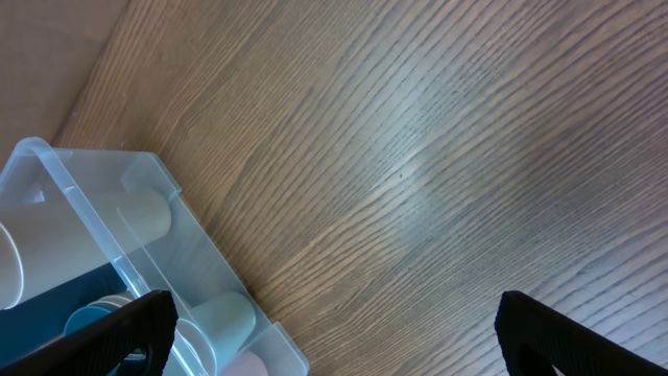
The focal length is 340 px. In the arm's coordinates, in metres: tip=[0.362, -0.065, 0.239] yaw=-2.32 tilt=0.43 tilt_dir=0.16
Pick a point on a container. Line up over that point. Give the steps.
Container: pixel (81, 171)
Where the gripper would land: (419, 182)
Error right in the picture: about -0.308 m
Error up in the picture: about 0.008 m
Picture right, in the arm's axes = (cos(yaw), sin(yaw)) = (cos(-2.32), sin(-2.32)) = (-0.681, -0.732)
Picture up, in the arm's axes = (-sin(yaw), cos(yaw)) = (0.732, -0.681)
Move = error right * picture right + error up * picture up = -0.308 * (-0.681, -0.732) + 0.008 * (0.732, -0.681) = (0.216, 0.220) m
Goal = tip + move = (0.362, -0.065) + (0.216, 0.220) = (0.578, 0.155) m
Distance to move = sqrt(0.216^2 + 0.220^2) = 0.308 m
Lined up before moving (within 0.02 m)? 0.308 >= 0.02, so no
